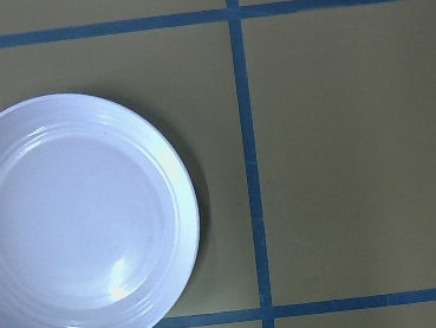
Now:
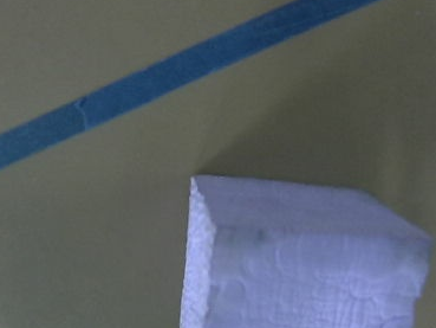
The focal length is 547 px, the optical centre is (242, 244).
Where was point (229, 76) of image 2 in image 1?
out of view
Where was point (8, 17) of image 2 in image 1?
[375, 258]
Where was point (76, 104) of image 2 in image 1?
[386, 295]
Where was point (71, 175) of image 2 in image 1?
[373, 321]
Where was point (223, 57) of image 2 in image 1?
out of view
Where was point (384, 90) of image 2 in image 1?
out of view
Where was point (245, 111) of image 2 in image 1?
out of view
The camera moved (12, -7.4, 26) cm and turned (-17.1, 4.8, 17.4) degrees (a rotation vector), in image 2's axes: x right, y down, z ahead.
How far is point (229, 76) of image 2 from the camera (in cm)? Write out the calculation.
In image 1: out of view, so can't triangulate
Estimated depth ≈ 17.8 cm
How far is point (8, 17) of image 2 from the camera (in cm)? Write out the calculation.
In image 1: (375, 258)
Lens distortion: small
Without the rotation = (375, 258) rotated by (17.1, -4.8, -17.4) degrees = (306, 59)
Parallax in x = 306 - 8 = 298 px
Pixels from centre = 306 - 242 = 64 px
Depth = (focal length × move right - pixels from centre × move ahead) / parallax = (547 × 12 - 64 × 26) / 298 = (6564 - 1664) / 298 = 4900 / 298 = 16.4 cm
